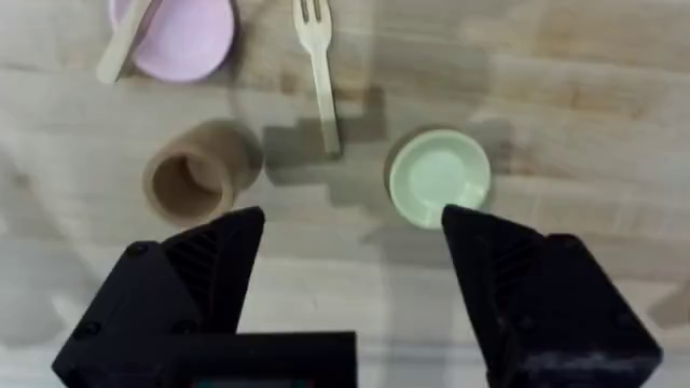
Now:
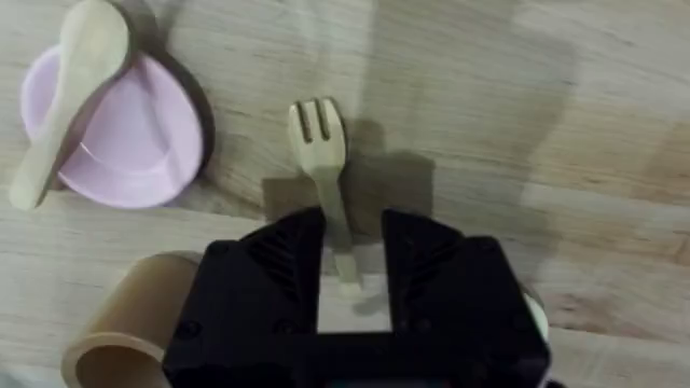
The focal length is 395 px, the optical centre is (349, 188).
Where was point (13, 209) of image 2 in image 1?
[93, 94]
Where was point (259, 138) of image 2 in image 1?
[271, 25]
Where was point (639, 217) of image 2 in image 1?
[541, 72]
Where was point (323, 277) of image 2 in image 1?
[322, 137]
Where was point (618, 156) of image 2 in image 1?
[518, 25]
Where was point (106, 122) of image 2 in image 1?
[166, 15]
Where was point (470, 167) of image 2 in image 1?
[419, 39]
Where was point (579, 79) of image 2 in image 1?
out of view
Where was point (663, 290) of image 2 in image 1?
[569, 133]
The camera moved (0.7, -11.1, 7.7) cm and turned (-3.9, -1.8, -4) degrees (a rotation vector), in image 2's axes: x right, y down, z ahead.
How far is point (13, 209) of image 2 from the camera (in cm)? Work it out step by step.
In image 1: (93, 94)
Lens distortion: small
Corrected for the turn = (93, 94) rotated by (3.9, 1.8, 4) degrees = (113, 50)
Shift in y = 50 − 209 = -159 px
Pixels from centre = 50 − 188 = -138 px
Depth = (focal length × move down − pixels from centre × move ahead) ÷ shift = (395 × (-11.1) − (-138) × 7.7) ÷ (-159) = (-4384.5 − (-1062.6)) ÷ (-159) = -3321.9 ÷ (-159) = 20.9 cm
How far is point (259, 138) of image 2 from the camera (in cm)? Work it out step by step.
In image 1: (271, 25)
Lens distortion: small
Corrected for the turn = (271, 25) rotated by (3.9, 1.8, 4) degrees = (294, -11)
Shift in y = -11 − 138 = -149 px
Pixels from centre = -11 − 188 = -199 px
Depth = (focal length × move down − pixels from centre × move ahead) ÷ shift = (395 × (-11.1) − (-199) × 7.7) ÷ (-149) = (-4384.5 − (-1532.3)) ÷ (-149) = -2852.2 ÷ (-149) = 19.1 cm
